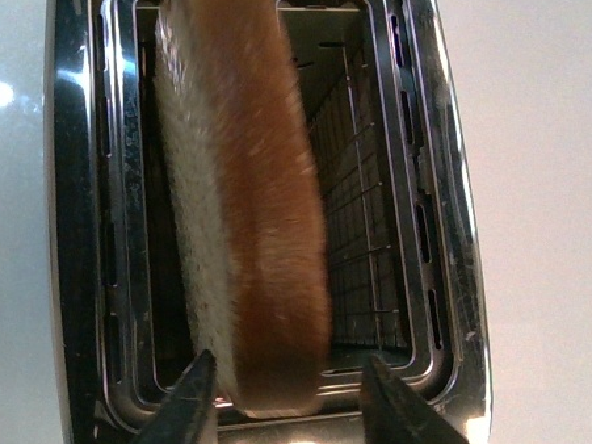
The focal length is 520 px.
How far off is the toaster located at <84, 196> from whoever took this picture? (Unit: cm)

16.9 cm

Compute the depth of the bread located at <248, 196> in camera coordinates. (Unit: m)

0.107 m

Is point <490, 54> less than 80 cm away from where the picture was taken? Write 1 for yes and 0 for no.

1

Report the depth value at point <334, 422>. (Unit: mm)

174 mm

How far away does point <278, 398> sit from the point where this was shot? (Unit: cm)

11.1 cm

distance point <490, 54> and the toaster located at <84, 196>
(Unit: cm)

40.3 cm

